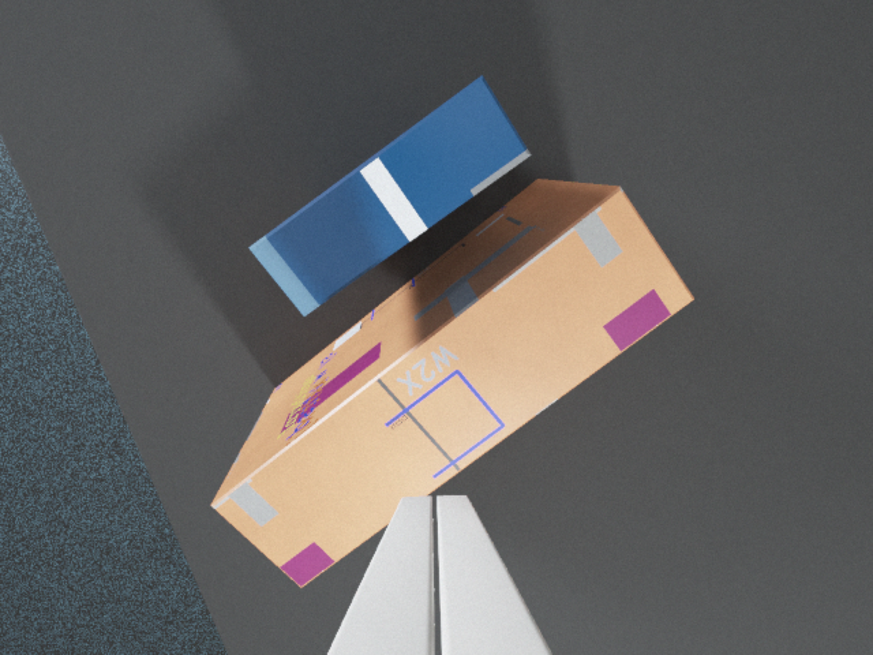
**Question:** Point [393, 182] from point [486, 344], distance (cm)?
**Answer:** approx. 6 cm

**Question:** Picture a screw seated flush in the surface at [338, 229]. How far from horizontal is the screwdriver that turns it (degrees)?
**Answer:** approx. 90°

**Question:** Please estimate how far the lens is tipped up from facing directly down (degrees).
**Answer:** approx. 17°

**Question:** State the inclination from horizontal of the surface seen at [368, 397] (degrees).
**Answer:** approx. 1°

